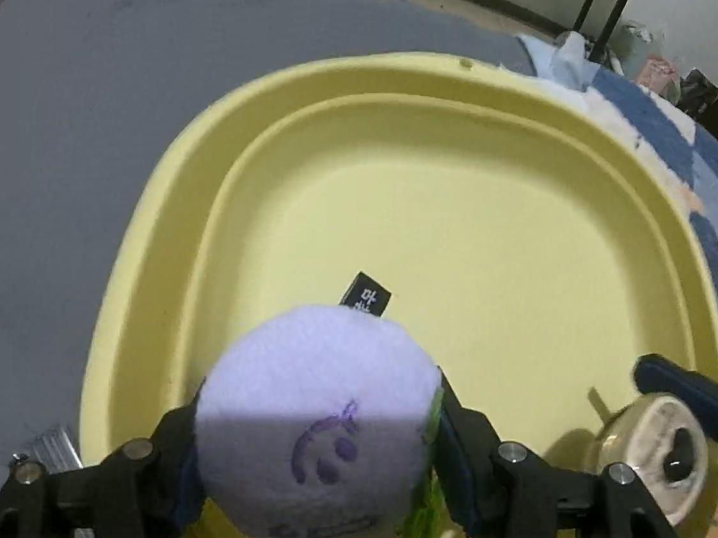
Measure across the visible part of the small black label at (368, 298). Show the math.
Actual size ≈ 1.5 cm
Opposite edges: (348, 286), (384, 309)
Size in the image = √((384 − 348)² + (309 − 286)²) = 43 px
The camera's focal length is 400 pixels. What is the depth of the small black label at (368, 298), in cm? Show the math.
Distance from the camera = focal length × actual size / size in the image = 400 × 1.5 / 43 = 14.0 cm
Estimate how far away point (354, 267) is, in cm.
14.8
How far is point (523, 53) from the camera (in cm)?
23.6
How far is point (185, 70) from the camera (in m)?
0.193
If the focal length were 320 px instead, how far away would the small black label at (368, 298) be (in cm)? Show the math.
Distance from the camera = focal length × actual size / size in the image = 320 × 1.5 / 43 = 11.2 cm
